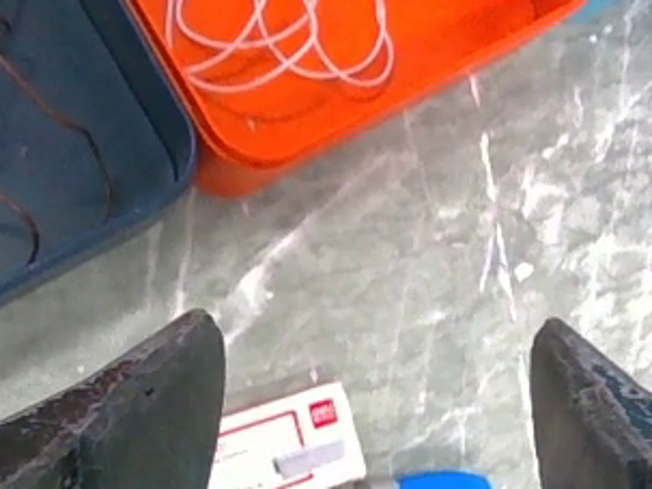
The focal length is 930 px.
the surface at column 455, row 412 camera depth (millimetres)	386
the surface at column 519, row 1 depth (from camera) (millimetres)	421
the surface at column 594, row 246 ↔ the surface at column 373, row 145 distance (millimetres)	115
